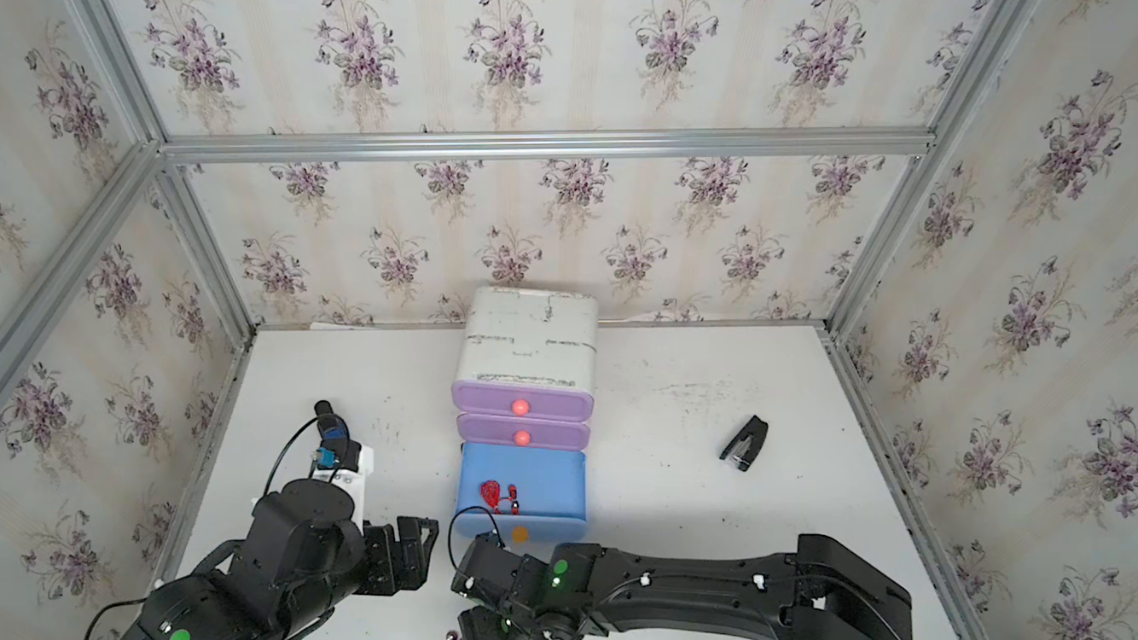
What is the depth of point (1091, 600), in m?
0.745
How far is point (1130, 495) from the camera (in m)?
0.700
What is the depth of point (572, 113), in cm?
96.5
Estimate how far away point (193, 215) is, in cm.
103.8
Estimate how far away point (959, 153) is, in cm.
95.7
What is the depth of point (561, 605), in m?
0.569
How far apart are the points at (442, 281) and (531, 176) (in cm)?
27.3
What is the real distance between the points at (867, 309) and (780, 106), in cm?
46.3
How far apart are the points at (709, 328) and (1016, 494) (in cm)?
56.1
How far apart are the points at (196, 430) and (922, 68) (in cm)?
129.1
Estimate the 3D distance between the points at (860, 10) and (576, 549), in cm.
82.6
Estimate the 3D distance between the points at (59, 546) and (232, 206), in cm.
58.3
